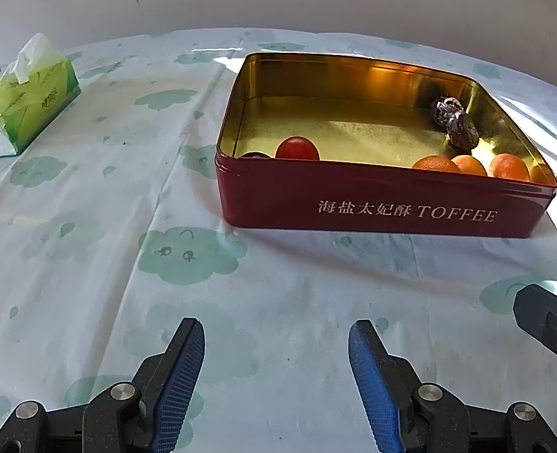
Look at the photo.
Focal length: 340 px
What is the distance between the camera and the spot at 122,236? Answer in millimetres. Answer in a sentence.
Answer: The spot at 122,236 sits 202 millimeters from the camera.
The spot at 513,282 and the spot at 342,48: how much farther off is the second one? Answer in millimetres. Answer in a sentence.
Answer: The camera's distance to the spot at 342,48 is greater than its distance to the spot at 513,282 by 265 millimeters.
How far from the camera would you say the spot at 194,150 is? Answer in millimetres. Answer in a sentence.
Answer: The spot at 194,150 lies at roughly 263 millimeters from the camera.
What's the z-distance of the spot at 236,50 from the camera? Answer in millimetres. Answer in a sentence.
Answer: The spot at 236,50 is at a depth of 430 millimeters.
